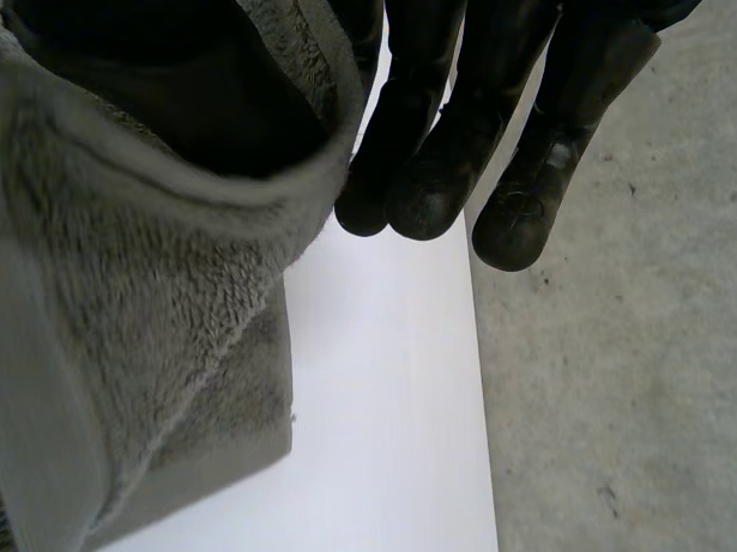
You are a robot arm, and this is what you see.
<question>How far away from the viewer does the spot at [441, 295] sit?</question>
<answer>44.5 cm.</answer>
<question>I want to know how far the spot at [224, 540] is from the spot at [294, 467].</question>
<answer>5.3 cm.</answer>
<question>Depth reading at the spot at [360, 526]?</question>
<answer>30.9 cm.</answer>
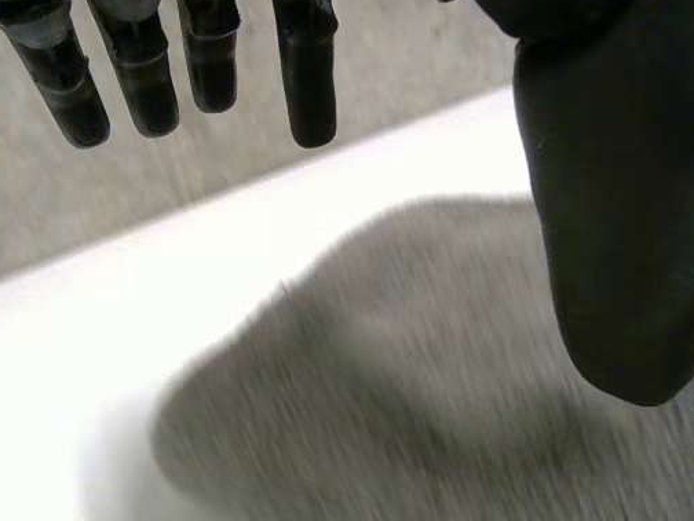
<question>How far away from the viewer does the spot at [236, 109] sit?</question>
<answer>63.5 cm.</answer>
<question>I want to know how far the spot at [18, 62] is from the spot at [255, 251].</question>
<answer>30.8 cm.</answer>
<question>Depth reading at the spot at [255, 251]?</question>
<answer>45.0 cm.</answer>
